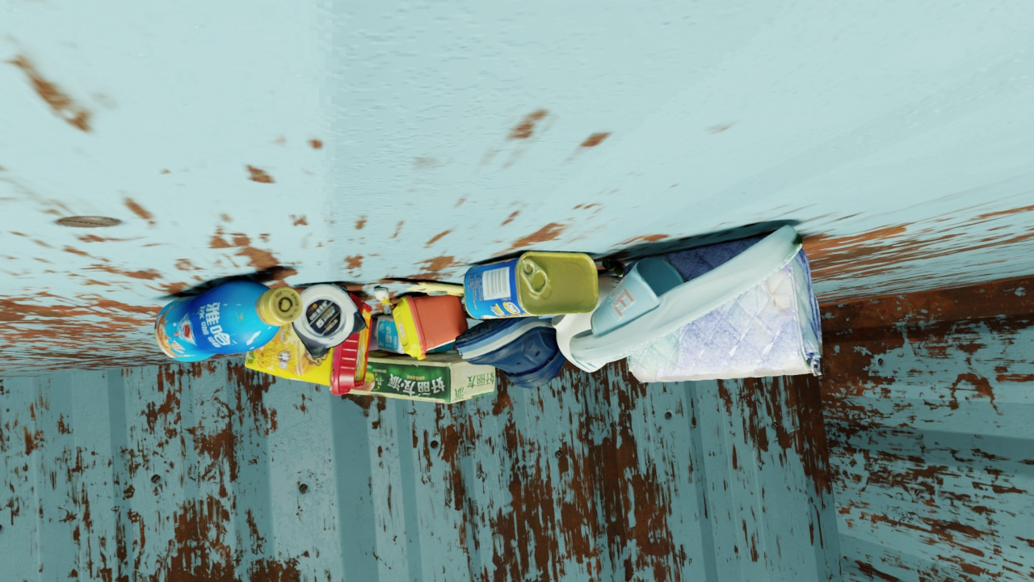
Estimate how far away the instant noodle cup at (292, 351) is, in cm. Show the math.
Opposite edges: (246, 355), (368, 355)
Physical size ~ 14.1 cm
Apparent size = 368 - 246 = 122 px
Focal length ~ 740 px
Depth = focal length * physical size / apparent size = 740 * 14.1 / 122 = 85.5 cm
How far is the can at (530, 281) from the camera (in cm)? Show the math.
Opposite edges: (464, 289), (598, 280)
Physical size ~ 12.6 cm
Apparent size = sqrt((598 - 464)**2 + (289 - 280)**2) = 134 px
Depth = focal length * physical size / apparent size = 740 * 12.6 / 134 = 69.6 cm
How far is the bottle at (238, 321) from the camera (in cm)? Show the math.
Opposite edges: (157, 341), (300, 297)
Physical size ~ 13.6 cm
Apparent size = sqrt((300 - 157)**2 + (341 - 297)**2) = 150 px
Depth = focal length * physical size / apparent size = 740 * 13.6 / 150 = 67.1 cm
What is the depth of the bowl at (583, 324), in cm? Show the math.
Opposite edges: (603, 275), (587, 372)
Physical size ~ 11.6 cm
Apparent size = sqrt((603 - 587)**2 + (372 - 275)**2) = 98 px
Depth = focal length * physical size / apparent size = 740 * 11.6 / 98 = 87.6 cm
